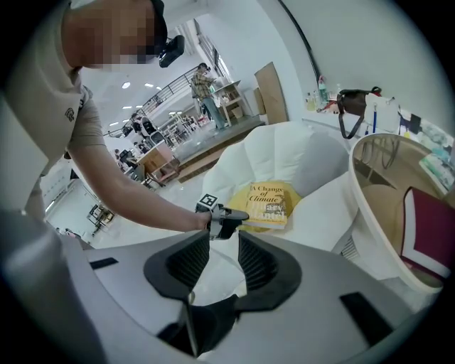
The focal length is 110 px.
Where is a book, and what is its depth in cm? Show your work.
Location: (266, 204)
Edge pixels: (247, 201), (285, 207)
Size in pixels = sqrt((285 - 247)^2 + (207 - 201)^2) = 38 px
Actual size ≈ 17.7 cm
Distance = focal length * actual size / size in pixels = 110 * 17.7 / 38 = 51.2 cm
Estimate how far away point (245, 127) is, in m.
1.786
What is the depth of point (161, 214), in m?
0.271
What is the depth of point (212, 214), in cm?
34.3
